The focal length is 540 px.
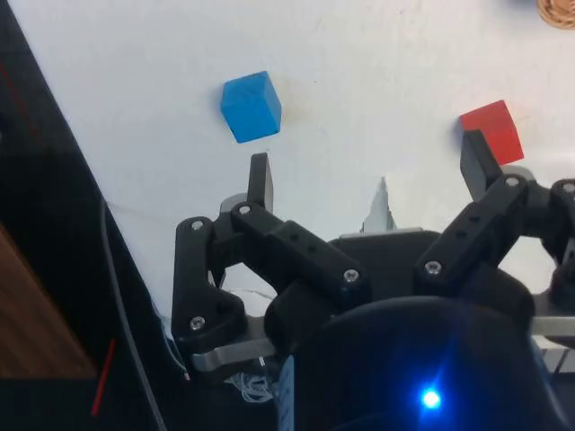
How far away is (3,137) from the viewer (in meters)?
1.625

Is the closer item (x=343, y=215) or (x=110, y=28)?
(x=110, y=28)

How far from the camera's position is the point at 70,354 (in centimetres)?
107.4

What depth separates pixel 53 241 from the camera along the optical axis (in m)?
1.427

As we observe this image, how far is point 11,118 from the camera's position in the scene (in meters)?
1.577

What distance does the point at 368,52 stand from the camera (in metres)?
0.568

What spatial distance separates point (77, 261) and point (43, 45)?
0.886 m

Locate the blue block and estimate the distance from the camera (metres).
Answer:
(251, 106), 0.562 metres

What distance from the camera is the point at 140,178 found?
0.707m

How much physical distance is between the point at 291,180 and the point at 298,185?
1.2 centimetres

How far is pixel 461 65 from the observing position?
1.884 ft

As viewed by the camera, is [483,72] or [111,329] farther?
[111,329]

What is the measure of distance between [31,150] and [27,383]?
789 mm

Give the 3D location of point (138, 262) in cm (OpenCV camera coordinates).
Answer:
(-22.9, 5.7, 83.2)

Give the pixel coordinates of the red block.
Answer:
(491,132)

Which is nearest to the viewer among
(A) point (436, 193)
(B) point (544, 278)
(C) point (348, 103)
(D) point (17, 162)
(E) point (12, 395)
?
(C) point (348, 103)

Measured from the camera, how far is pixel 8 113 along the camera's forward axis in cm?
156.5

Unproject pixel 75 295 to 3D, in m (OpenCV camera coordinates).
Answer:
(-0.510, 0.169, 1.315)

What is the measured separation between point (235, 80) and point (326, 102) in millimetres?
104
